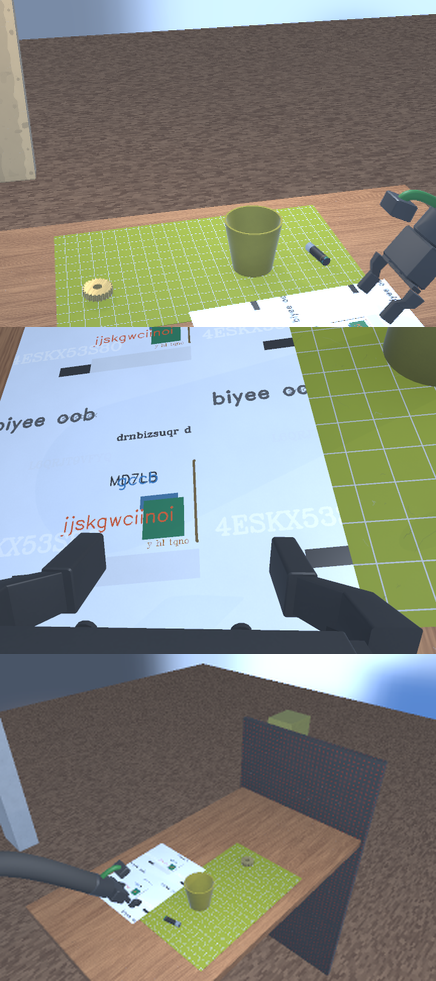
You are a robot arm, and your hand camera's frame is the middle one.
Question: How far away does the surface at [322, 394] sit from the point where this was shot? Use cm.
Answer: Roughly 17.7 cm.

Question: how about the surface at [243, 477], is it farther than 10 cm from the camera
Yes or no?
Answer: yes

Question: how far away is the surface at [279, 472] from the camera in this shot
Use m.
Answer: The surface at [279, 472] sits about 0.157 m away.

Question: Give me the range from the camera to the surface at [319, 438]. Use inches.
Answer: Somewhere near 6.4 in.

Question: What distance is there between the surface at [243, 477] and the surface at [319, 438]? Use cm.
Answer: 5.0 cm

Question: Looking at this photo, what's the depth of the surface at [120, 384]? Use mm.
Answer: It's about 197 mm away.

